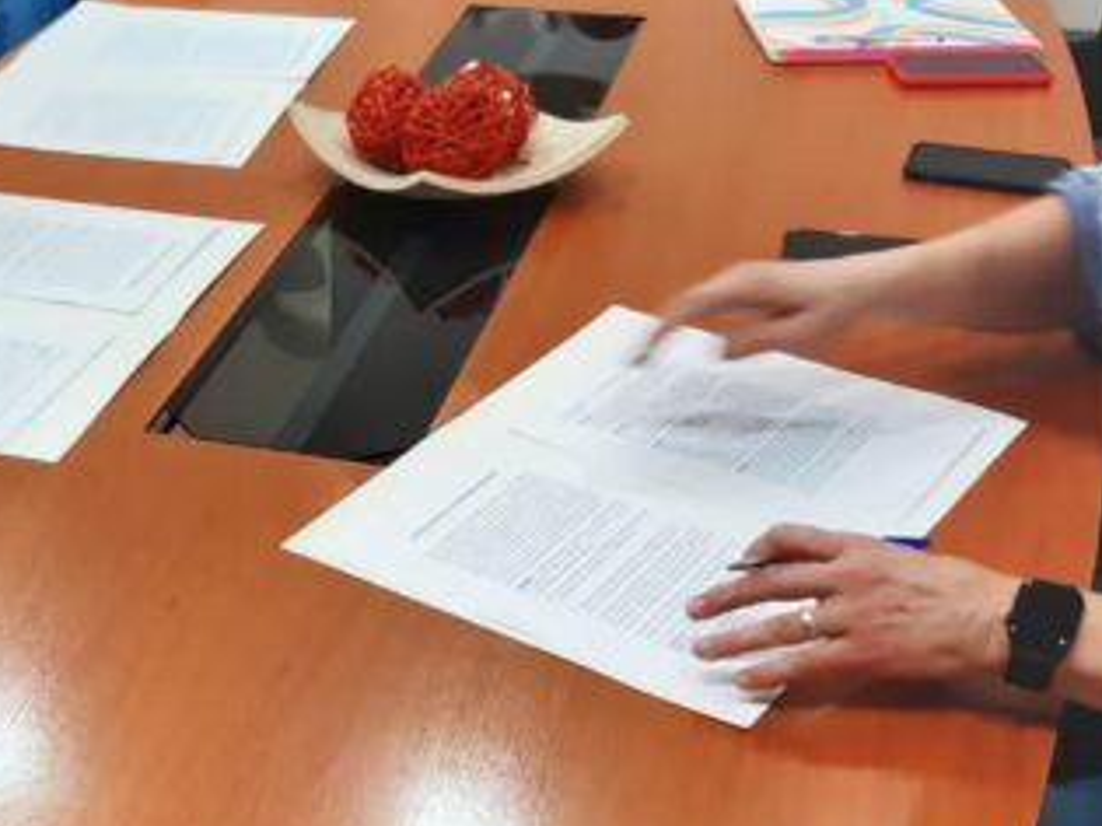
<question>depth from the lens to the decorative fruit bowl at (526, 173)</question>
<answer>233.4 centimeters</answer>
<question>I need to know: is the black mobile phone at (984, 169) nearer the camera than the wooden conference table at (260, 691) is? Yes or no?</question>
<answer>no</answer>
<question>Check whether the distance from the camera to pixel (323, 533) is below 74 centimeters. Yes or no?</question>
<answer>no</answer>
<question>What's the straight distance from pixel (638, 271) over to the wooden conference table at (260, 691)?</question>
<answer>69.4 centimeters</answer>
